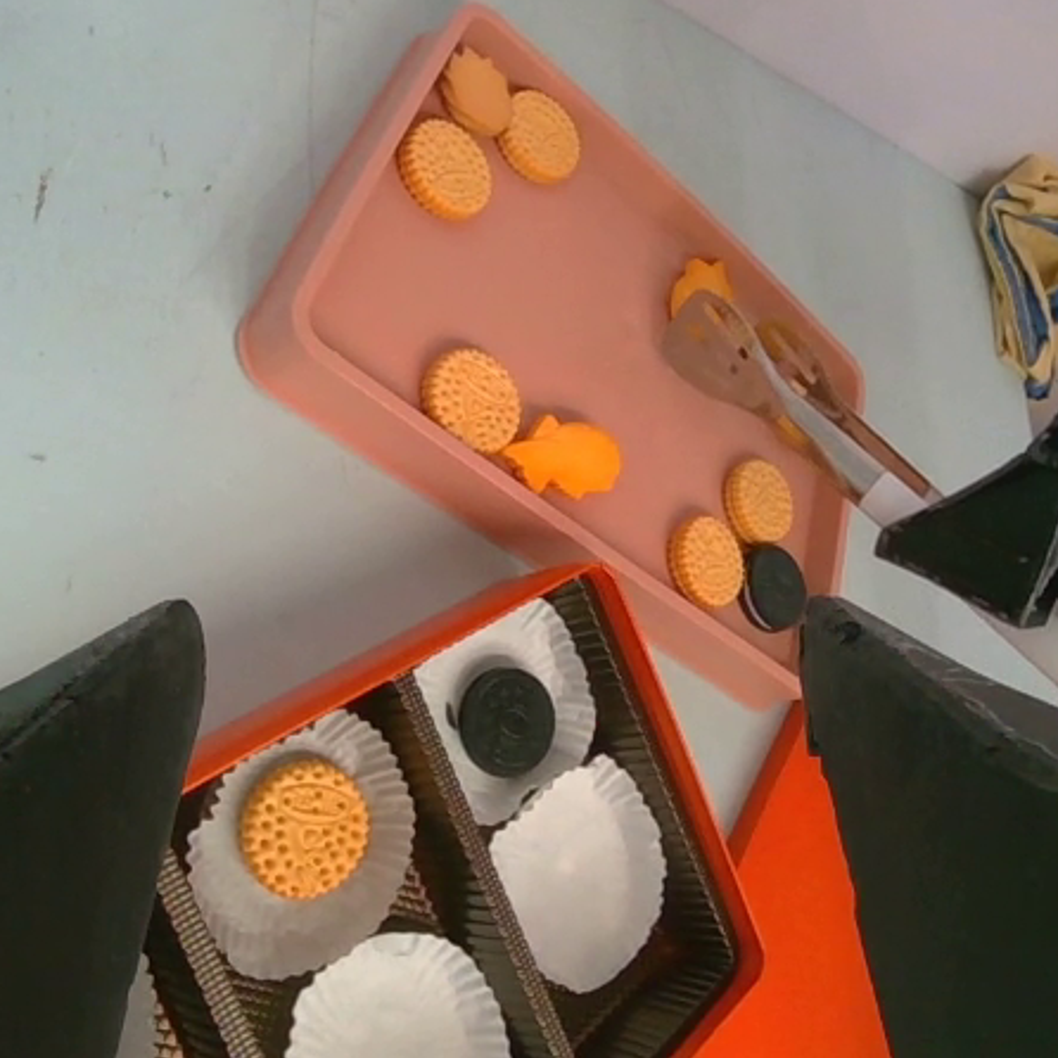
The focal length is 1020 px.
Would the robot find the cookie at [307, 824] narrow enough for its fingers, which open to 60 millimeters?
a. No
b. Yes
b
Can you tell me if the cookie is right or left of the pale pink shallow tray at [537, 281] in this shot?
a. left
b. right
a
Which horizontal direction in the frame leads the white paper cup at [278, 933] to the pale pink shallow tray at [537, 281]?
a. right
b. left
a
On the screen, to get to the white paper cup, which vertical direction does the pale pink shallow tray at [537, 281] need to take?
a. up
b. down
b
